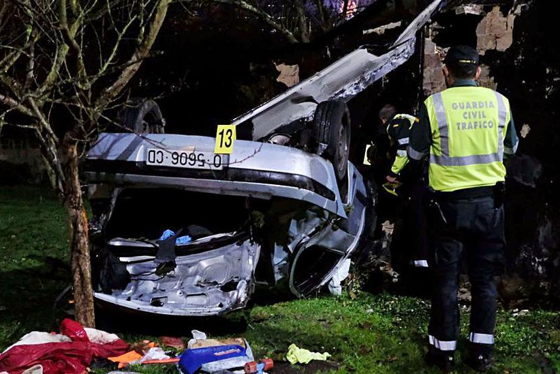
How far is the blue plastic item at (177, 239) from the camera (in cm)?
555.1
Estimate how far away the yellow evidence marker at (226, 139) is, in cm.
495.3
